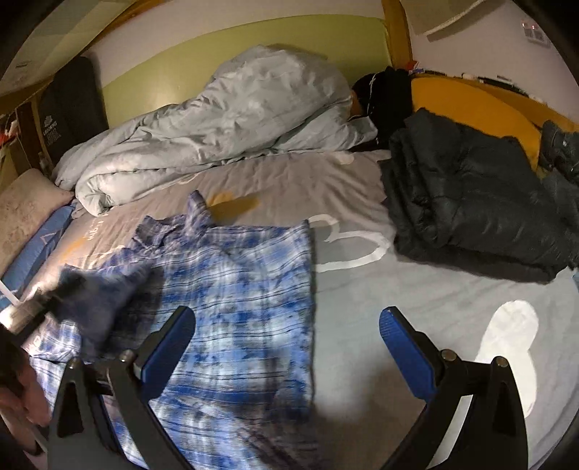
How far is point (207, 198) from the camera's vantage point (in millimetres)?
486

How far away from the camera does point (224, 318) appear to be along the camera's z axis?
0.704 feet

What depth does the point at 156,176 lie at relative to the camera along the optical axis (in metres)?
0.577

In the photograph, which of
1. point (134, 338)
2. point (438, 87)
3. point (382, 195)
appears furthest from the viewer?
point (438, 87)

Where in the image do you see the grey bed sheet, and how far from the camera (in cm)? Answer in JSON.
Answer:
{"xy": [416, 290], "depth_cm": 20.8}

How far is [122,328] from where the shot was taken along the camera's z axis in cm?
22.8

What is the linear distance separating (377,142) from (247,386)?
635mm

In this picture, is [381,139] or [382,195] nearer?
[382,195]

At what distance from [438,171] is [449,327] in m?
0.154

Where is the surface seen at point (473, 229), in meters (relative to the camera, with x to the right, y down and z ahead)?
(0.175, -0.014, 0.154)

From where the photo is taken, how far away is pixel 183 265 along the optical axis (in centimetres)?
30.6

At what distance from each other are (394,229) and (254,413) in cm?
27.5

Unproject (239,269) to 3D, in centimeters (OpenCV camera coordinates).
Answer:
(-5.9, 3.1, 26.4)

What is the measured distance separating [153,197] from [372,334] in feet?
2.187

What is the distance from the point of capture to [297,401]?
138mm

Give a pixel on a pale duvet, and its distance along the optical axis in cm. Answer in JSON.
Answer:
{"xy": [216, 119], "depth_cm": 58.4}

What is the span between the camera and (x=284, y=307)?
21.1 cm

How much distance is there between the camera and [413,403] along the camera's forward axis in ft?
0.409

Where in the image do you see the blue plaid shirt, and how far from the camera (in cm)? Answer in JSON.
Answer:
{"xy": [231, 290], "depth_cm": 24.6}

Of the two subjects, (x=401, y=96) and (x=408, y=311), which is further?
(x=401, y=96)

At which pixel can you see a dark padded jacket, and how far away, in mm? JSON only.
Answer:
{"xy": [470, 203], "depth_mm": 156}
